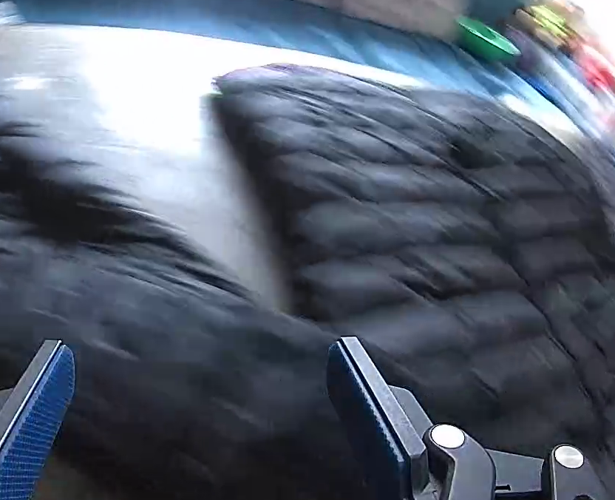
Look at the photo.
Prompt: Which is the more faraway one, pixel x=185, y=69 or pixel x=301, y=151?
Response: pixel x=185, y=69

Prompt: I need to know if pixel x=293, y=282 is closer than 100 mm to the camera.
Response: No.

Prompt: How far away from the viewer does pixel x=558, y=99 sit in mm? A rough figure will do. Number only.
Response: 1800

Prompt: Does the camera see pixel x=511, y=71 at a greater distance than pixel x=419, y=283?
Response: Yes.

